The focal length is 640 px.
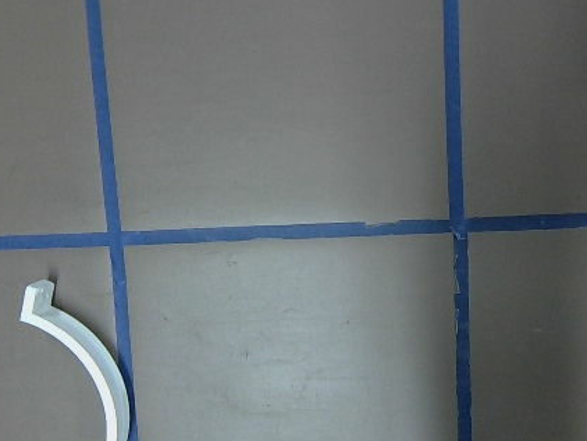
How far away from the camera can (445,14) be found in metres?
0.422

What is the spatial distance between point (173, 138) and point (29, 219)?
0.120 meters

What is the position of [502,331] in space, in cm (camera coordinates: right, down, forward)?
(14.3, 7.6, 43.0)

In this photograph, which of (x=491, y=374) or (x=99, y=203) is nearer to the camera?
(x=491, y=374)

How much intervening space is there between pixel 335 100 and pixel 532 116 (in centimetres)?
13.0

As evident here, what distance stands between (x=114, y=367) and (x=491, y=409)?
0.268 meters

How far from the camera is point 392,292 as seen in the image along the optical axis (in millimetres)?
439

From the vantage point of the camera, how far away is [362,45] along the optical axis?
43.1cm

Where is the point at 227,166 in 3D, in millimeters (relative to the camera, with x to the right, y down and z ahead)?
(-45, -37, 450)

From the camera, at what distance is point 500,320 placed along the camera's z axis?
429 millimetres

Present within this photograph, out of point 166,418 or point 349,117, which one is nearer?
point 349,117

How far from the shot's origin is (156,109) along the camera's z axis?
45.5cm

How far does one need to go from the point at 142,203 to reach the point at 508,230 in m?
0.252

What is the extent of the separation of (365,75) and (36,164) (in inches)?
9.35

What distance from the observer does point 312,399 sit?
45.3cm

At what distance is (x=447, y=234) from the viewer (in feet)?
1.413

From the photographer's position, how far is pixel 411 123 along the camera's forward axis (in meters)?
0.430

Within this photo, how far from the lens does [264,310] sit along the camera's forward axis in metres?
0.453

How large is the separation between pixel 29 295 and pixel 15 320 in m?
0.043

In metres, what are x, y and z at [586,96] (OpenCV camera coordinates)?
(0.190, -0.081, 0.412)

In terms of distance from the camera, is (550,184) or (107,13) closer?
(550,184)
